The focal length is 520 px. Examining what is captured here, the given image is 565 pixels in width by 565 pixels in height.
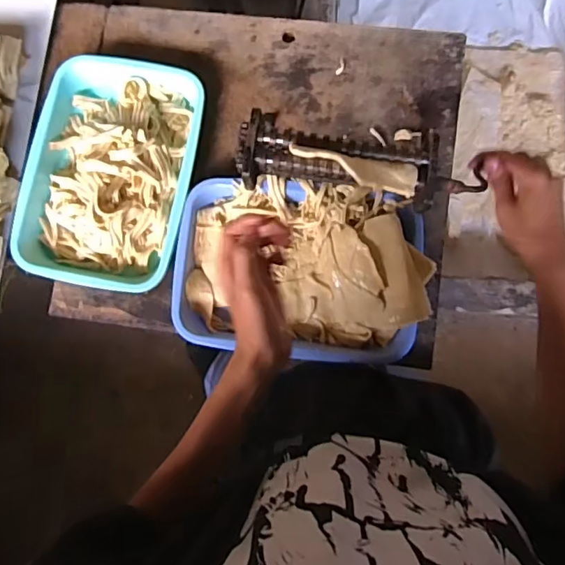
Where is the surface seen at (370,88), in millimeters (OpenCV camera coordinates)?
(125, -277, 715)

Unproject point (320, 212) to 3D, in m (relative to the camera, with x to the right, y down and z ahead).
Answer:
(0.050, -0.092, 0.664)

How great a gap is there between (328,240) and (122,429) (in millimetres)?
1132

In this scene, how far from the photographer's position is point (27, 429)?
5.338 feet

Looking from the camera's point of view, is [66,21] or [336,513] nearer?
[336,513]

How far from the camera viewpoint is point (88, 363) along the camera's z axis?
1558 mm

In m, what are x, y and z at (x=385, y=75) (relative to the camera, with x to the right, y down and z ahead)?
(0.146, -0.296, 0.714)

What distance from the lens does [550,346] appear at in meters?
0.491

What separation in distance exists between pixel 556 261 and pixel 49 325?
146.0cm

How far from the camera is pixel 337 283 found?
65.6 centimetres

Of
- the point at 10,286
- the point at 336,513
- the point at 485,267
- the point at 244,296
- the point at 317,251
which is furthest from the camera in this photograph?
the point at 10,286

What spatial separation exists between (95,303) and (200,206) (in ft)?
0.666

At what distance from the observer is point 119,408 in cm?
154.0

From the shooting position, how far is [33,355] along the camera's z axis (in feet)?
5.283

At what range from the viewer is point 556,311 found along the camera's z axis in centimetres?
48.6

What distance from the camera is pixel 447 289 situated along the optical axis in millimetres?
1349

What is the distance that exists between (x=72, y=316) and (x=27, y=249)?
0.356 feet

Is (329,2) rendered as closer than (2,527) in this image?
Yes

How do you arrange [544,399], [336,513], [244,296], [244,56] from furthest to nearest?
[244,56] → [544,399] → [244,296] → [336,513]

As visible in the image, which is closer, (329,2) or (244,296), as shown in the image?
(244,296)

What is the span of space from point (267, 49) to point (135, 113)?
213 millimetres

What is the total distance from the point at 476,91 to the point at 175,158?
1.100 metres

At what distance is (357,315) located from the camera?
658 millimetres
